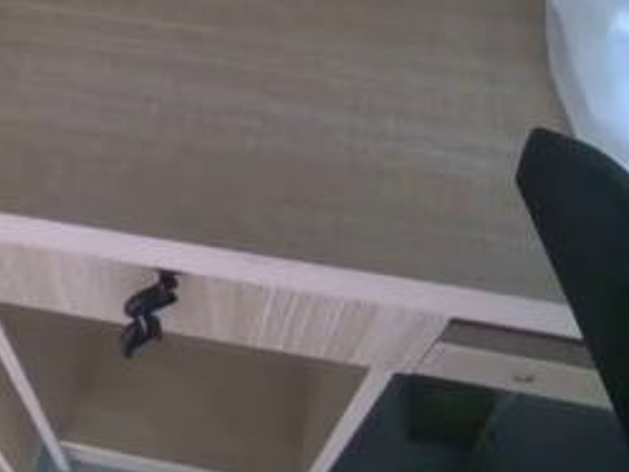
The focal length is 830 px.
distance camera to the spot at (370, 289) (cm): 38.6
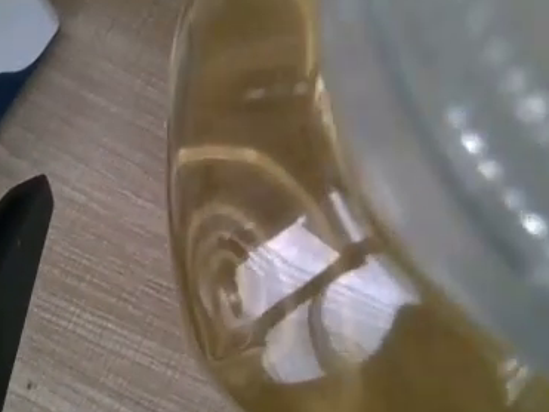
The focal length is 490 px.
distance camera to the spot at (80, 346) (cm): 18.3
